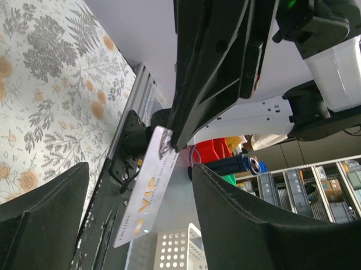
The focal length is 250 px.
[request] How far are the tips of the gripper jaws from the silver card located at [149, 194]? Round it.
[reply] 4 centimetres
